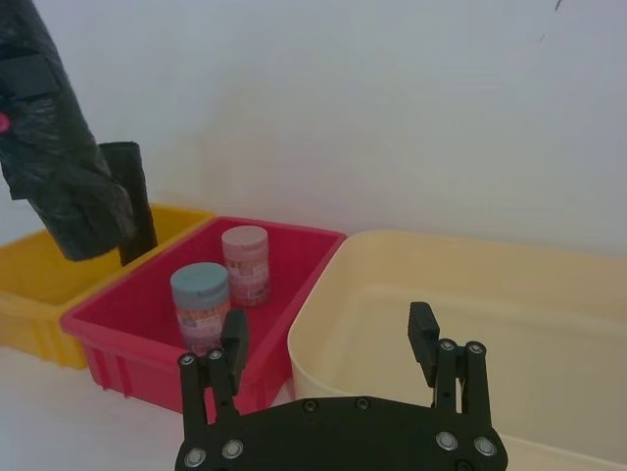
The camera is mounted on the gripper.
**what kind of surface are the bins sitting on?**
they're sitting on a plain white surface in front of a pale wall.

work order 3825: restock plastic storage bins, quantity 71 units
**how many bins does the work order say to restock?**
the work order says to restock 71 units.

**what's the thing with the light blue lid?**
a small jar

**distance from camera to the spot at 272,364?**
277 mm

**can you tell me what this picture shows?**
a black gripper faces a few colored plastic bins, one of them holding two small lidded containers, with a dark robot arm-like object hanging in at the upper left.

